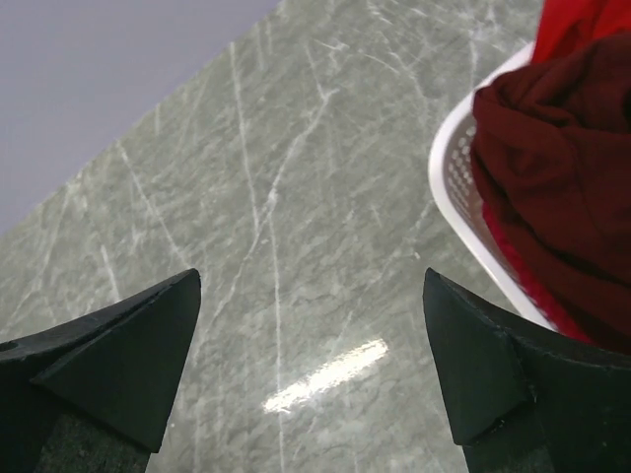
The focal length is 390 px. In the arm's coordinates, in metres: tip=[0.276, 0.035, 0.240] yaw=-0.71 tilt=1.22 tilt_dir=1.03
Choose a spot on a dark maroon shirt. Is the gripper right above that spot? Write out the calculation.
Dark maroon shirt: pixel (562, 177)
Going straight down, the gripper lands at: (430, 326)
Offset right in the image: about 0.109 m
Offset up in the image: about 0.080 m
Image right, in the arm's axes = (cos(yaw), sin(yaw)) = (cos(-0.71), sin(-0.71)) = (0.758, -0.652)
Image up, in the arm's axes = (-sin(yaw), cos(yaw)) = (0.652, 0.758)
Move = offset right * image right + offset up * image up = 0.109 * (0.758, -0.652) + 0.080 * (0.652, 0.758) = (0.135, -0.010) m
New position = tip + move = (0.276, 0.035) + (0.135, -0.010) = (0.411, 0.025) m
Distance to move = sqrt(0.135^2 + (-0.010)^2) = 0.135 m
Lined up (within 0.02 m)? 0.135 >= 0.02, so no
